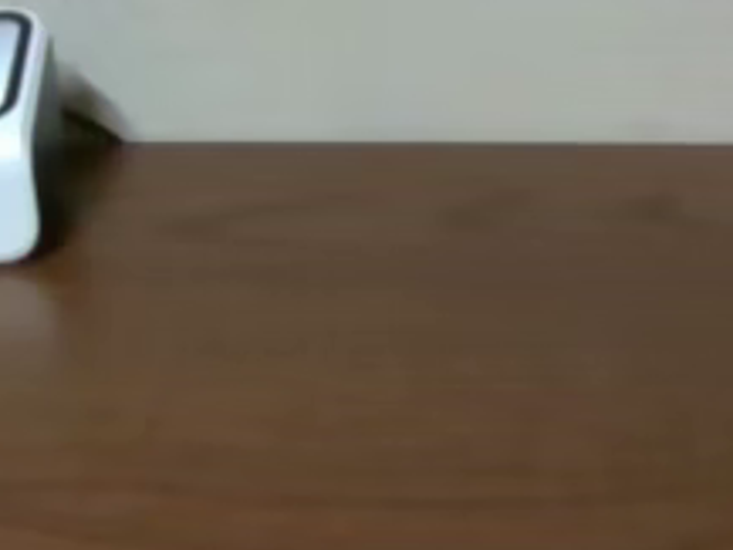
### Estimate the distance between the camera and the spot at (113, 372). Measure in cm. Just the number.
43.0

### Is it the case that the spot at (251, 352) lies farther from the camera than the spot at (403, 173)?
no

### What's the depth to the spot at (140, 45) (cm)? Just the number.
60.0

### Camera-to-spot at (599, 187) range (cm)? Just the number.
56.7

### What's the distance to the spot at (643, 18) from the camera position (cm)? Just the number.
57.1

### What is the distance between the camera and the spot at (72, 241) (cm)? Just the number.
52.8

